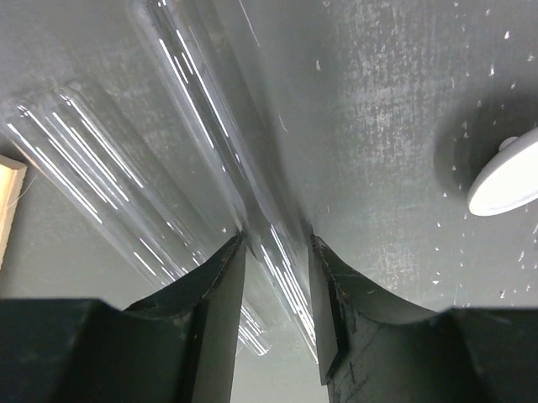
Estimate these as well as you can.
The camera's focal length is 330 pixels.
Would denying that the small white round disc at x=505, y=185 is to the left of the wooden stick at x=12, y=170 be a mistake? no
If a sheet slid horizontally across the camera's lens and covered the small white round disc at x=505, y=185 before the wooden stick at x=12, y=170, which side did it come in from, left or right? right
